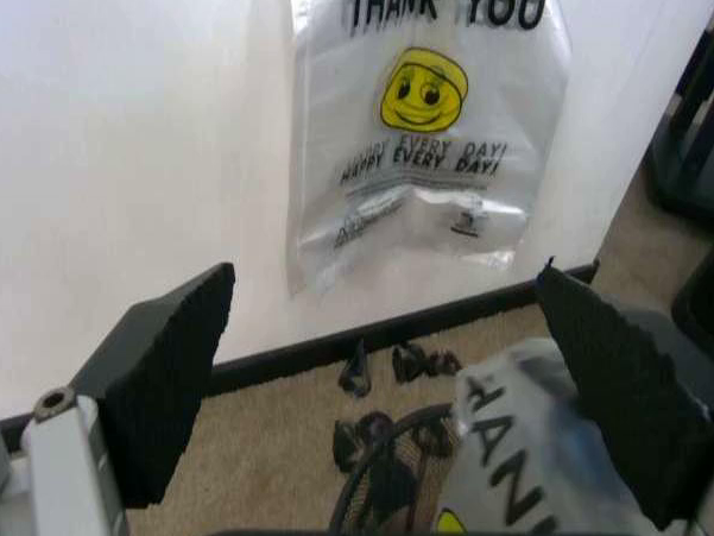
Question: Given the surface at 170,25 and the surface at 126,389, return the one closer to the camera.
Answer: Measured from the camera, the closer of the surface at 170,25 and the surface at 126,389 is the surface at 126,389.

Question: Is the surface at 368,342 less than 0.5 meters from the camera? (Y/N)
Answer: N.

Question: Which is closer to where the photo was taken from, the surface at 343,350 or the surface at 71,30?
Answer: Out of the surface at 343,350 and the surface at 71,30, closest to the camera is the surface at 71,30.

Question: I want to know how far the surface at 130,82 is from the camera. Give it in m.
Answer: From where the picture was taken, the surface at 130,82 is about 0.367 meters away.

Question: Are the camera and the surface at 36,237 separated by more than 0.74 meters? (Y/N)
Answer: N.

